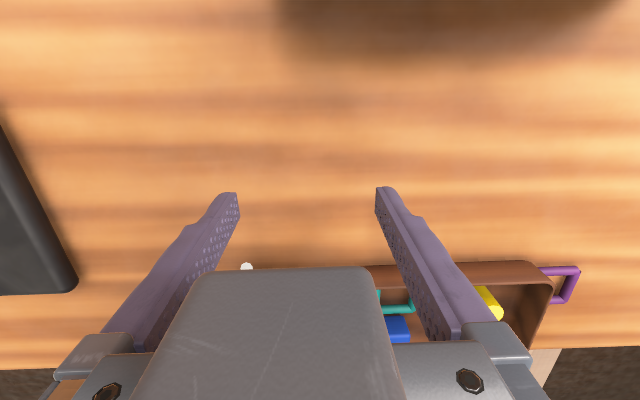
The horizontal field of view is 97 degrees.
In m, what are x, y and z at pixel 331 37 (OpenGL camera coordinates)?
(0.007, 0.098, -0.171)

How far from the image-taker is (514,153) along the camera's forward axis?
0.671ft

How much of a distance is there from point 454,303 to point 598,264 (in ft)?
0.882

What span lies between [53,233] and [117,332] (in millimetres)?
207

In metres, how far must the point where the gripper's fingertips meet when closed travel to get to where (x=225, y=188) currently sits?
0.077

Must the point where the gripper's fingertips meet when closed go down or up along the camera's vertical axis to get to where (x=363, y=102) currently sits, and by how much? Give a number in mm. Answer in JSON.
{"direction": "up", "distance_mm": 66}

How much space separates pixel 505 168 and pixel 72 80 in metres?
0.300

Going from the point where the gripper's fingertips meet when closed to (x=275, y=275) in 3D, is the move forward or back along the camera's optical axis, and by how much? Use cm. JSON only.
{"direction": "back", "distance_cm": 12.0}

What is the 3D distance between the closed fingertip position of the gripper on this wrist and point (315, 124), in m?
0.058

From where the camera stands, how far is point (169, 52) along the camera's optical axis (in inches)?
6.78

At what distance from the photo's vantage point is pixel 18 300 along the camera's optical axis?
0.255 m

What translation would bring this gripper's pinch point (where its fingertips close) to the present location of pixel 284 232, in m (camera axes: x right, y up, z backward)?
(-0.021, -0.025, -0.061)

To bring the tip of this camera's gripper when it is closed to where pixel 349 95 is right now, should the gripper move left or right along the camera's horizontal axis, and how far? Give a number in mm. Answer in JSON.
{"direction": "right", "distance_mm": 27}

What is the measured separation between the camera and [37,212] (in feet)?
0.676

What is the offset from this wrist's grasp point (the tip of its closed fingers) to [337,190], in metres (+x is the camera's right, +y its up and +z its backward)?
(0.021, 0.008, -0.046)

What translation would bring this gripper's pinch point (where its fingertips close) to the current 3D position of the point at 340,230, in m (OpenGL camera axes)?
(0.024, -0.024, -0.061)

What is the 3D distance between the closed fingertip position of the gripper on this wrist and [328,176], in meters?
0.047

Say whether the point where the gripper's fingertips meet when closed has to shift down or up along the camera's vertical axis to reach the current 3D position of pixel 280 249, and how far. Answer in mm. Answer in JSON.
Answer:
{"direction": "down", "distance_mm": 40}

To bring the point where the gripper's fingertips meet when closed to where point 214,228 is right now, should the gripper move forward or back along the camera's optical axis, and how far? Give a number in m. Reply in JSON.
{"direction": "back", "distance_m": 0.041}

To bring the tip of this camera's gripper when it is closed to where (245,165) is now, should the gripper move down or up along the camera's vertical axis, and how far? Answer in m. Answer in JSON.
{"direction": "up", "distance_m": 0.026}
